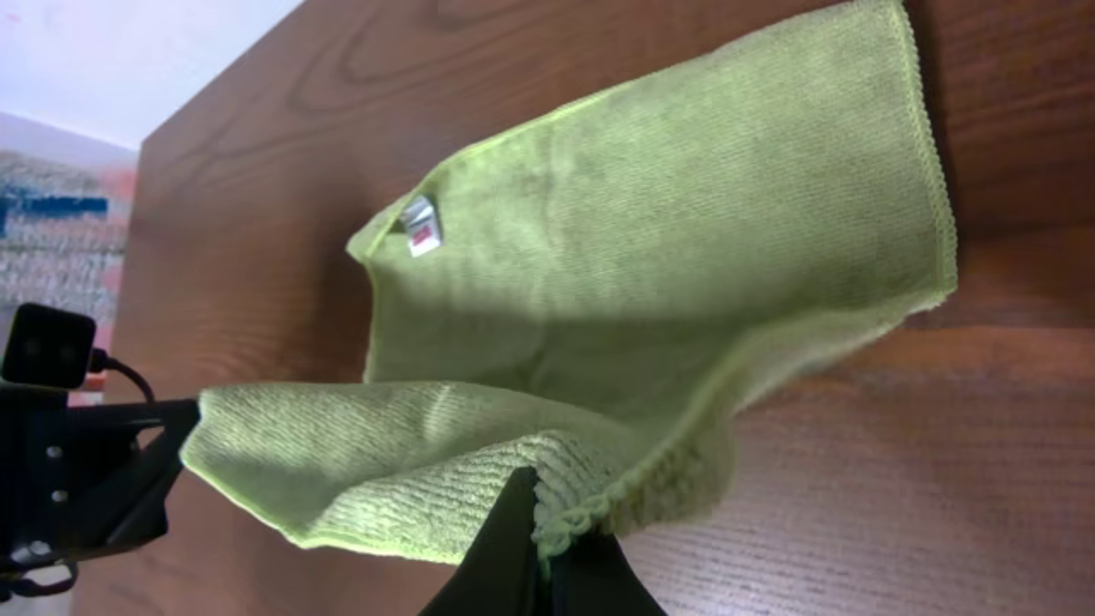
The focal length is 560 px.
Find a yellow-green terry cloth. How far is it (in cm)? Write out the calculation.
Position in the image: (697, 230)
Endpoints: (201, 473), (944, 190)
Size in the image = √((944 - 201)² + (473 - 190)²) = 795 px
Physical size ≈ 29.1 cm
Depth = focal length · physical size / size in the image = 560 · 29.1 / 795 = 20.5 cm
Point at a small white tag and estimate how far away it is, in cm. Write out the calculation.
Position in the image: (420, 214)
Endpoints: (413, 201), (429, 250)
Size in the image = √((429 - 413)² + (250 - 201)²) = 52 px
Physical size ≈ 3.1 cm
Depth = focal length · physical size / size in the image = 560 · 3.1 / 52 = 33.4 cm
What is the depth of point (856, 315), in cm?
17.7
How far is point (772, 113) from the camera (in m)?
0.200
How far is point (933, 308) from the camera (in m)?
0.168
